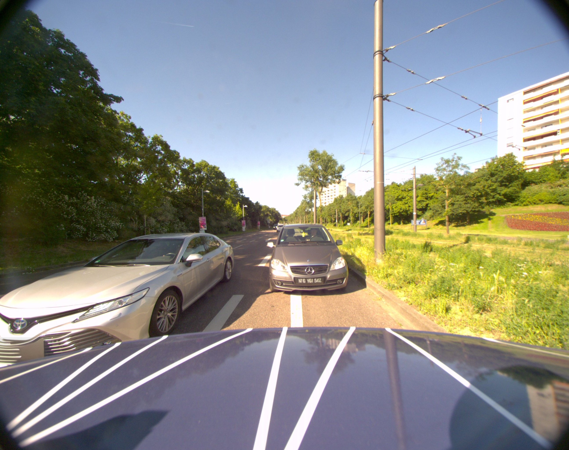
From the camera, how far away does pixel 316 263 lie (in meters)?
4.28

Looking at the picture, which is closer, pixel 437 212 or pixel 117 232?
pixel 117 232

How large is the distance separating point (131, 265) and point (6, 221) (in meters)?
13.7

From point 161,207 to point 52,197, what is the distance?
10.6m

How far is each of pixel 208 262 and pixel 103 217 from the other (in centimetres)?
1711

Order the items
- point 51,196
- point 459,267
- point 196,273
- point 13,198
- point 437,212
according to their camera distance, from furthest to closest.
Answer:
1. point 437,212
2. point 51,196
3. point 13,198
4. point 459,267
5. point 196,273

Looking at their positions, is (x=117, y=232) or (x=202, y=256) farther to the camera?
(x=117, y=232)

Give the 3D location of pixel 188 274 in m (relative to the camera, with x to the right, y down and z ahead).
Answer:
(-1.75, 0.86, 3.61)

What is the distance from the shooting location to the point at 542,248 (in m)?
11.0

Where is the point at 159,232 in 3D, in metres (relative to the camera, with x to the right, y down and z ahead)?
(-12.53, 0.55, 19.83)

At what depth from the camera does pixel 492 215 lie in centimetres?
3483

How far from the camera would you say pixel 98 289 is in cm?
267

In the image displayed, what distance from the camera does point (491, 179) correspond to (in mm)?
36279

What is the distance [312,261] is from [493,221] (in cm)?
4446

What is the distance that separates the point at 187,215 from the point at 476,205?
4423cm

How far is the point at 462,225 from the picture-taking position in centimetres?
3494

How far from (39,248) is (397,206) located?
54.3 m

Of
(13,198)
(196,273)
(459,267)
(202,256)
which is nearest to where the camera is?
(196,273)

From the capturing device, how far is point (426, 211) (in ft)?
154

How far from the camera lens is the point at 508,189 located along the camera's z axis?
1389 inches

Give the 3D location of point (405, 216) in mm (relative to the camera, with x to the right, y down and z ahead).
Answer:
(32044, -2718, 53425)

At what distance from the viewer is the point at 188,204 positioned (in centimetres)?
2961

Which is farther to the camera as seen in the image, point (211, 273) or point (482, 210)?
point (482, 210)
